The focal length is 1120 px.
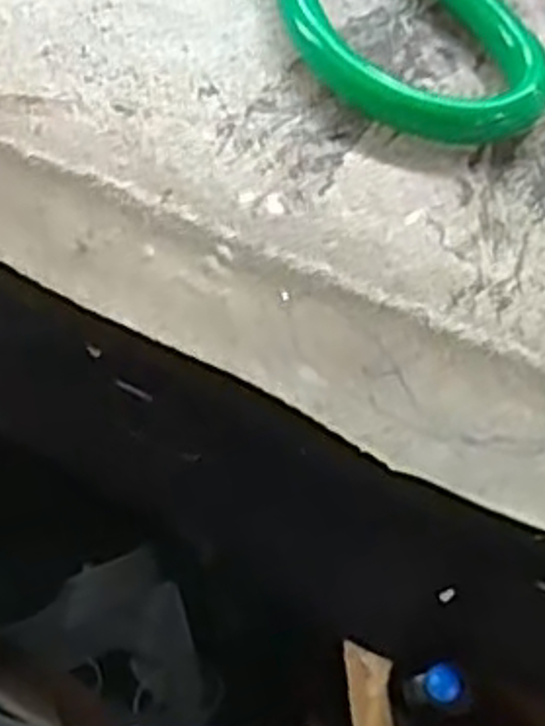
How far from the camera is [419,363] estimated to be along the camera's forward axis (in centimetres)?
22.5

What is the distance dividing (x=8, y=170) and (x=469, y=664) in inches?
6.08

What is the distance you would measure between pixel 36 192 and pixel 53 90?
2.6cm

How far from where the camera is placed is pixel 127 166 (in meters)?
0.239

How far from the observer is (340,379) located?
0.231 m

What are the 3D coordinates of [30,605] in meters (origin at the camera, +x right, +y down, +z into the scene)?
(-0.194, 0.194, 0.917)

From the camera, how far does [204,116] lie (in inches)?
9.71

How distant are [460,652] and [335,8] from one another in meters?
0.155

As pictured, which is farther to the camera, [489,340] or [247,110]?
[247,110]

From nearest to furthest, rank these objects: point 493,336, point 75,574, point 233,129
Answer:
1. point 493,336
2. point 233,129
3. point 75,574

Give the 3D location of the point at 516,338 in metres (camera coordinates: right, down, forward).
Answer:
(0.048, -0.005, 0.222)

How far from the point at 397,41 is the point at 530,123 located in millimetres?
39

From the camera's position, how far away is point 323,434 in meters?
0.237

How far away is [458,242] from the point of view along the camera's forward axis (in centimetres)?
23.3

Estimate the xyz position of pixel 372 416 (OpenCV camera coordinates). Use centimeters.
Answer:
(2.0, 1.1, 23.1)

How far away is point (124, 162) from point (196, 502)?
8.7cm

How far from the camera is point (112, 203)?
0.776 feet

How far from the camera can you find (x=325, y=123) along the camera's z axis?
247 millimetres

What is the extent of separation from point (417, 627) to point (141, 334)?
0.313 ft

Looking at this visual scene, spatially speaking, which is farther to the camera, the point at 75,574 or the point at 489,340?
the point at 75,574

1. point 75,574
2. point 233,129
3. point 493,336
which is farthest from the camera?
point 75,574

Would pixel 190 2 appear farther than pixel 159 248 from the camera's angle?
Yes

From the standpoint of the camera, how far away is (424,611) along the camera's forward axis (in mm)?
262
